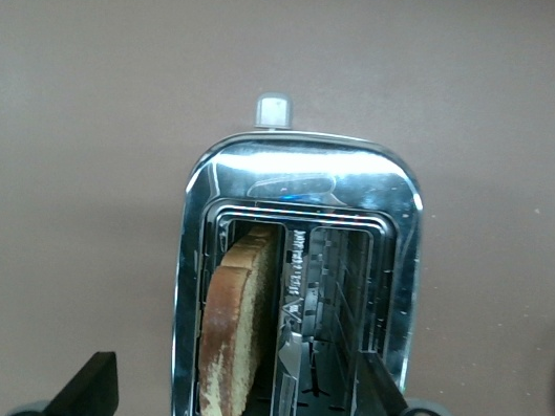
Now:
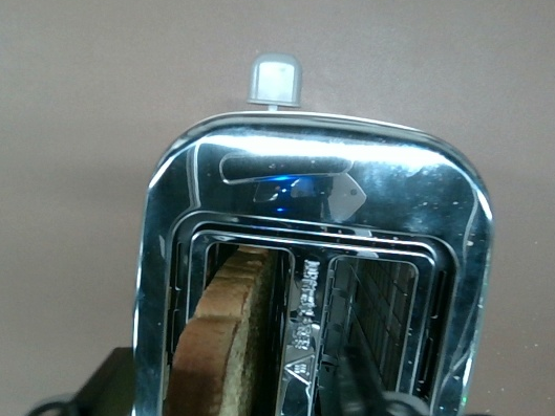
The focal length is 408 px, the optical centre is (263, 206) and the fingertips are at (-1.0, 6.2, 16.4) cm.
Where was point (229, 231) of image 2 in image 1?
[242, 212]
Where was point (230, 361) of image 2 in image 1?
[245, 292]
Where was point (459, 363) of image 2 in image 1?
[404, 301]
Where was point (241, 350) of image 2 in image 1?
[252, 289]
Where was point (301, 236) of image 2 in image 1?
[291, 214]
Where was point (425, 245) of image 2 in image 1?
[376, 219]
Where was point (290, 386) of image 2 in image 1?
[286, 322]
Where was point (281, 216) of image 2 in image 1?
[278, 200]
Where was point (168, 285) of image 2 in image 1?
[201, 252]
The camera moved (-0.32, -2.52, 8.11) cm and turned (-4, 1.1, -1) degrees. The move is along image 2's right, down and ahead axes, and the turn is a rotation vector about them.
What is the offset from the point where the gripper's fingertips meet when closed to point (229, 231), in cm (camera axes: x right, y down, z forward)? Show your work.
In image 1: (242, 212)
Lens distortion: small
Corrected for the turn = (242, 212) rotated by (4, -1.1, 1) degrees = (234, 183)
Disparity in y = 183 − 231 = -48 px
Pixels from centre = 183 − 206 = -23 px
Depth = (focal length × move down − pixels from centre × move ahead) / disparity = (408 × (-2.52) − (-23) × 8.11) / (-48) = (-1028.16 − (-186.53)) / (-48) = -841.63 / (-48) = 17.5 cm
Right of the camera = (x − centre x) × depth / focal length = (229 − 263) × 17.5 / 408 = -1.5 cm
Down from the camera = (y − centre y) × depth / focal length = (231 − 206) × 17.5 / 408 = 1.1 cm
Offset = (right, down, depth) − fingertips = (-1.5, 1.1, 17.5) − (-1.0, 6.2, 16.4) = (-0.5, -5.1, 1.1) cm
Would the fingertips close on that exact spot? no
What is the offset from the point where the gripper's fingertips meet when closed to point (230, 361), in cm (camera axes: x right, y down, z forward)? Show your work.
In image 1: (245, 292)
Lens distortion: small
Corrected for the turn = (245, 292) rotated by (4, -1.1, 1) degrees = (236, 262)
Disparity in y = 262 − 361 = -99 px
Pixels from centre = 262 − 206 = 56 px
Depth = (focal length × move down − pixels from centre × move ahead) / disparity = (408 × (-2.52) − 56 × 8.11) / (-99) = (-1028.16 − 454.16) / (-99) = -1482.32 / (-99) = 15.0 cm
Right of the camera = (x − centre x) × depth / focal length = (230 − 263) × 15.0 / 408 = -1.2 cm
Down from the camera = (y − centre y) × depth / focal length = (361 − 206) × 15.0 / 408 = 5.7 cm
Offset = (right, down, depth) − fingertips = (-1.2, 5.7, 15.0) − (-1.0, 6.2, 16.4) = (-0.2, -0.5, -1.4) cm
Would the fingertips close on that exact spot? yes
